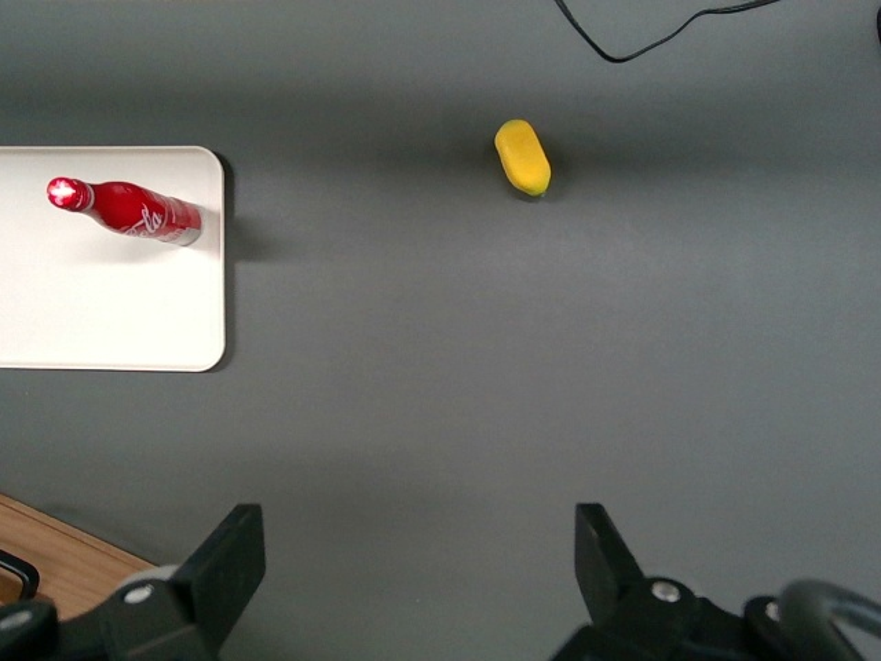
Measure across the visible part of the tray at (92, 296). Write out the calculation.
Real span ≈ 26.8 cm
Edge pixels: (112, 148), (112, 369)
Span in pixels = 369 − 148 = 221 px
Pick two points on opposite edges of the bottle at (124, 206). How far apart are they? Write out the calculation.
Real span ≈ 5.0 cm
Edge pixels: (116, 232), (132, 183)
Span in pixels = √((132 − 116)² + (232 − 183)²) = 52 px
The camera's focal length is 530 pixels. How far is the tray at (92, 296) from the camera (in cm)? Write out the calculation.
Depth = focal length × real span / span in pixels = 530 × 26.8 / 221 = 64.3 cm
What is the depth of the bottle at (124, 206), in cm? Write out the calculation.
Depth = focal length × real span / span in pixels = 530 × 5.0 / 52 = 51.0 cm
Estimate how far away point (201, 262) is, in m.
0.633
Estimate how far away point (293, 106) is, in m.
0.620
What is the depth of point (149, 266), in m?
0.637
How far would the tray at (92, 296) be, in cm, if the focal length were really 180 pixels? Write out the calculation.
Depth = focal length × real span / span in pixels = 180 × 26.8 / 221 = 21.8 cm
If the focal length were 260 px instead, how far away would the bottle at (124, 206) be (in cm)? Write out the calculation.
Depth = focal length × real span / span in pixels = 260 × 5.0 / 52 = 25.0 cm
